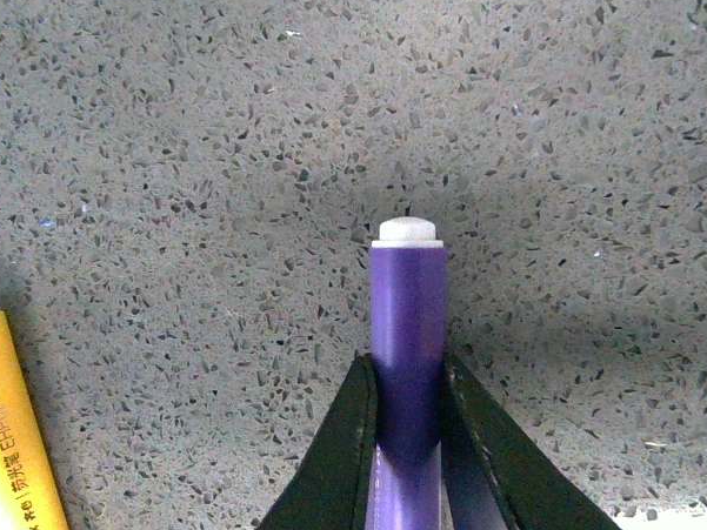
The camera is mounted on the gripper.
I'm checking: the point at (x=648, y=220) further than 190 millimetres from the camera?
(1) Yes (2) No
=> (2)
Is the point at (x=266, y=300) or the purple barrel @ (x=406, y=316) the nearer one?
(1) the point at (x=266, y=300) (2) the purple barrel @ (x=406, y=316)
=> (2)
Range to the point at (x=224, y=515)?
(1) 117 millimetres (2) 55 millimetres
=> (1)
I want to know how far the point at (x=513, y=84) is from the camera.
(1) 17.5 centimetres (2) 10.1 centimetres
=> (2)
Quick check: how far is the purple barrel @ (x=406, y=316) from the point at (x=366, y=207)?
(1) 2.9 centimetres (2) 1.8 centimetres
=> (1)
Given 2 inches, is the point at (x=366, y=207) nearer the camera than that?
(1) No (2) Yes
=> (1)
